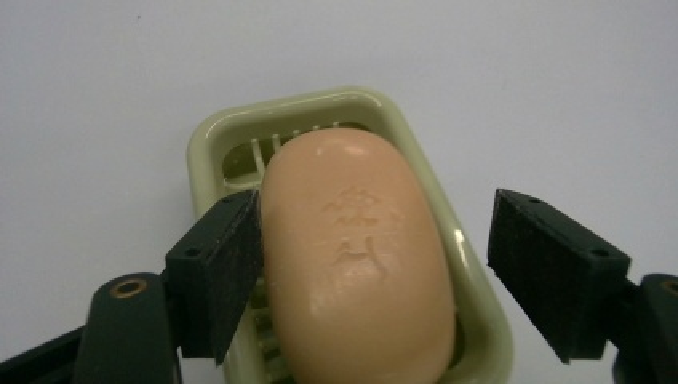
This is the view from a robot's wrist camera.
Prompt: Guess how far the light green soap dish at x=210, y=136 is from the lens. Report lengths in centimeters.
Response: 12.8 cm

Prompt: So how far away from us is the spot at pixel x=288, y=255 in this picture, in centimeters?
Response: 9.2 cm

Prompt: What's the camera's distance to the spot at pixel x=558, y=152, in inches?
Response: 7.1 in

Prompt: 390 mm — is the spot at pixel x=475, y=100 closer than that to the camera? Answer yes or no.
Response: Yes

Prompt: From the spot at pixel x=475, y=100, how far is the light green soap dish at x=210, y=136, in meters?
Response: 0.144 m

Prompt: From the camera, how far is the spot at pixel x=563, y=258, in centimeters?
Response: 7.1 cm

